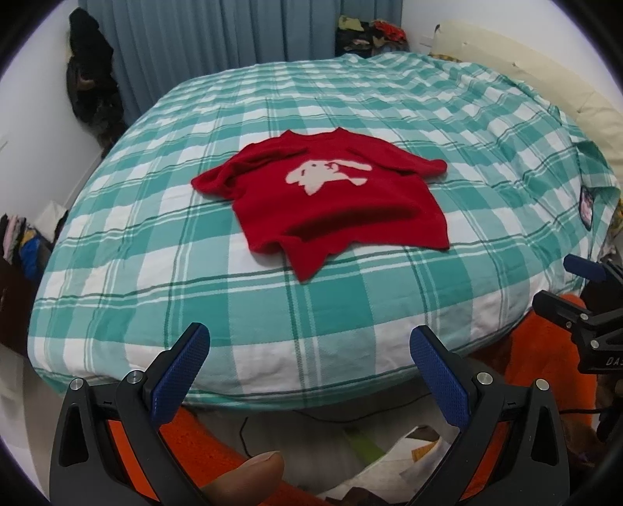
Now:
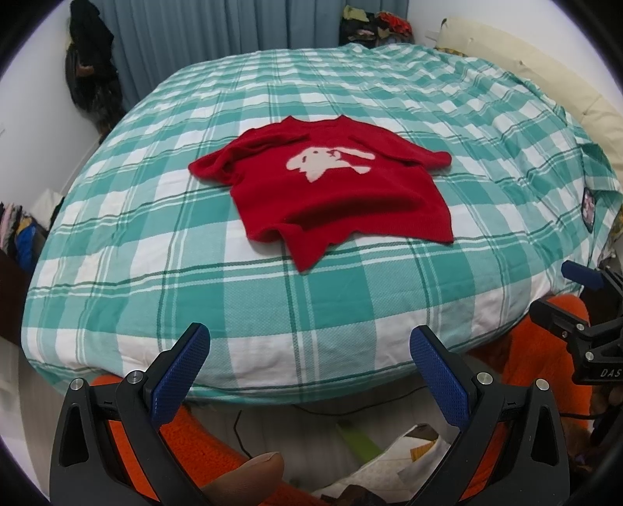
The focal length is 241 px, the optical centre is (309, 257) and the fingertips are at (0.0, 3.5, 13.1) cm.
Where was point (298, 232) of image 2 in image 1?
[299, 244]
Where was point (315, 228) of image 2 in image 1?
[315, 239]
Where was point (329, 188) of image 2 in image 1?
[327, 200]
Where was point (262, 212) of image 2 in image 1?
[263, 225]
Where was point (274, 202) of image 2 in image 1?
[275, 216]
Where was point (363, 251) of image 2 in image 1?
[361, 260]
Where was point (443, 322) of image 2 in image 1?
[441, 325]
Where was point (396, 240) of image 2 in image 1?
[394, 248]
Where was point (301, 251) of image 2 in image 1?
[302, 262]
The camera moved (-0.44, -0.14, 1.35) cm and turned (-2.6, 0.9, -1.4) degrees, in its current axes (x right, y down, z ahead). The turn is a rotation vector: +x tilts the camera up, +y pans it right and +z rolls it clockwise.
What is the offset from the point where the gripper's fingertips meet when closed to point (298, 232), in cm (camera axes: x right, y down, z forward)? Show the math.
In image 1: (299, 244)
Lens distortion: small
With the camera's turn undone = (299, 244) rotated by (2.6, -0.9, 1.4) degrees = (296, 233)
Parallax in x = 296 - 298 = -2 px, too small to triangulate
Depth: about 30.7 cm
Right of the camera = (x - centre x) * depth / focal length = (298 - 309) * 30.7 / 241 = -1.4 cm
Down from the camera = (y - centre y) * depth / focal length = (232 - 257) * 30.7 / 241 = -3.2 cm
Offset = (right, down, depth) - fingertips = (-1.4, -3.2, 30.7) - (0.0, 3.5, 13.1) = (-1.4, -6.7, 17.6) cm
Would the fingertips close on that exact spot? no
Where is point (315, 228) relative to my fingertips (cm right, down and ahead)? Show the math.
In image 1: (315, 239)
Lens distortion: small
With the camera's turn undone = (315, 239) rotated by (2.6, -0.9, 1.4) degrees = (312, 228)
Parallax in x = 312 - 315 = -3 px, too small to triangulate
Depth: about 32.3 cm
Right of the camera = (x - centre x) * depth / focal length = (315 - 309) * 32.3 / 241 = 0.8 cm
Down from the camera = (y - centre y) * depth / focal length = (228 - 257) * 32.3 / 241 = -3.9 cm
Offset = (right, down, depth) - fingertips = (0.8, -3.9, 32.3) - (0.0, 3.5, 13.1) = (0.8, -7.4, 19.2) cm
Would the fingertips close on that exact spot? no
